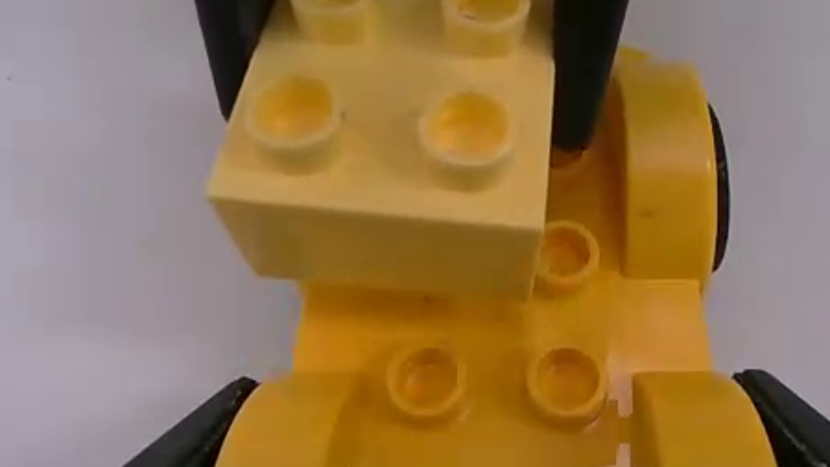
The pale yellow four-stud block, left or right of the fingertips, and how much in inches?
0.4 inches to the left
The black wheel, left or right of the fingertips, and how much in inches?
1.1 inches to the right
Which vertical adjustment, up or down in the camera picture, aims the jaws straight at the pale yellow four-stud block?
Up
In the wrist camera's image, what's the vertical gap between the black wheel and the gripper's pointing direction in inches?
1.0 inches up
